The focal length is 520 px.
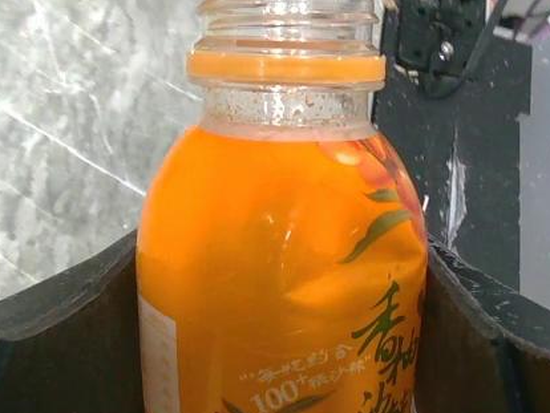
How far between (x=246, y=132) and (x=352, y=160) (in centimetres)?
2.0

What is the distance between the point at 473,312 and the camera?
0.084 metres

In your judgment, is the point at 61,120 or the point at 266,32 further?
the point at 61,120

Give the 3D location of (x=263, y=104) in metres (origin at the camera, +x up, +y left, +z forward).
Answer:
(0.018, 0.002, 0.093)

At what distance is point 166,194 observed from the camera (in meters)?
0.100

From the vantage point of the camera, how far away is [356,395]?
0.152ft

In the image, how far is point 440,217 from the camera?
0.357 m

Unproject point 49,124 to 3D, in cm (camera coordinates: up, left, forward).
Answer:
(5.4, 14.7, 34.7)

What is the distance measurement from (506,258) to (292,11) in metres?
0.316

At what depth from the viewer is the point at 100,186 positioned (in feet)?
1.115

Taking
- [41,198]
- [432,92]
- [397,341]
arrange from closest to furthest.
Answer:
[397,341] < [41,198] < [432,92]

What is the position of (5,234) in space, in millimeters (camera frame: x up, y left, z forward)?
(-16, 162, 326)

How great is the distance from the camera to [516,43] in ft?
1.331

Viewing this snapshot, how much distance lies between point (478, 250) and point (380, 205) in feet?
0.936

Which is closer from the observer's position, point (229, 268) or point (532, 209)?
point (229, 268)

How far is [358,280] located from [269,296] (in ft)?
0.053

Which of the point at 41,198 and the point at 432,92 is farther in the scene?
the point at 432,92

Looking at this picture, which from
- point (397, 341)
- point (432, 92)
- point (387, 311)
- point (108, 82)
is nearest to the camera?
point (397, 341)

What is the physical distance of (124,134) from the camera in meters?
0.351

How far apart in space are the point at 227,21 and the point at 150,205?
0.127ft

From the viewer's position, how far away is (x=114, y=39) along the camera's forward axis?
36.9 cm

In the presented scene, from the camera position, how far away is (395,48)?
0.393 m

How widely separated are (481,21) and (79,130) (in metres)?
0.317
